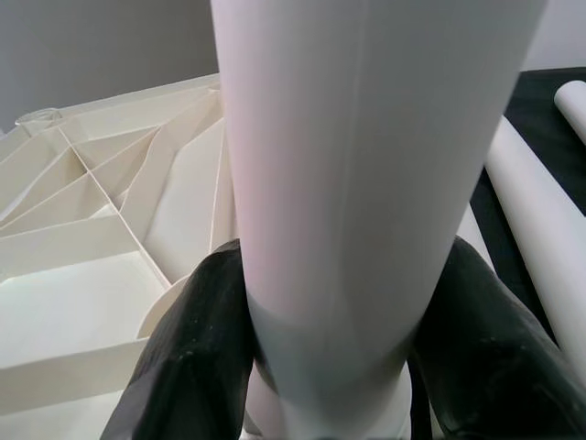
Is the point at (329, 40) at a shallower depth than the point at (386, 408)? Write 1 for yes and 0 for no.
Answer: 1
The point at (218, 302) nearer to the lens than the point at (559, 265)? Write 1 for yes and 0 for no.
Answer: 1
Kindly provide the distance between the point at (329, 40) and the point at (218, 302).
Answer: 0.043 m
Determine whether the point at (263, 315) is located at a distance greater than 0.04 m from the camera. Write 1 for yes and 0 for no.
Answer: 1
distance from camera to the point at (348, 339)?
Answer: 0.061 m
the depth at the point at (371, 328)?
Answer: 0.061 m
